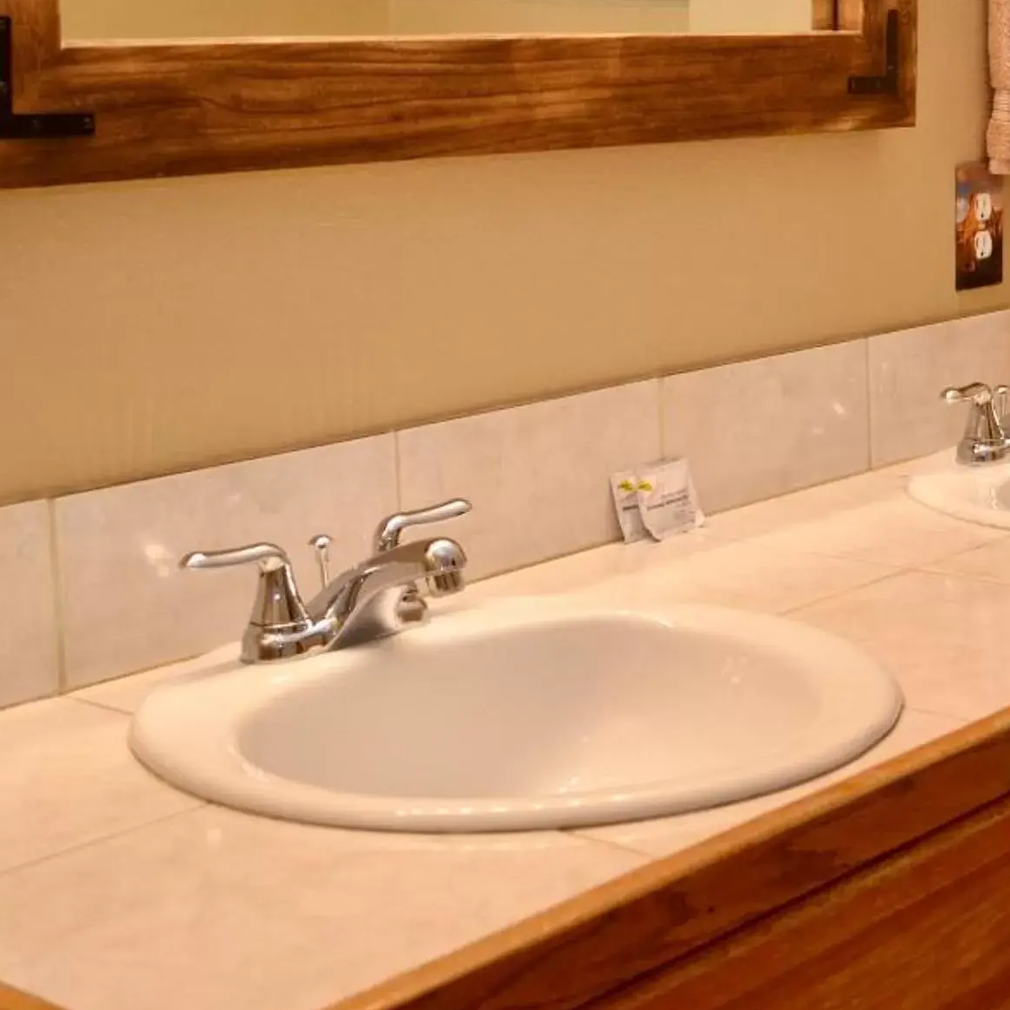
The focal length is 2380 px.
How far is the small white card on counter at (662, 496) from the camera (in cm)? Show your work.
Endpoints: (613, 513), (695, 489)
True size ~ 7.0 cm
Size in the image = sqrt((695 - 613)**2 + (513 - 489)**2) = 85 px
Distance from the camera = focal length * true size / size in the image = 2380 * 7.0 / 85 = 196.0 cm
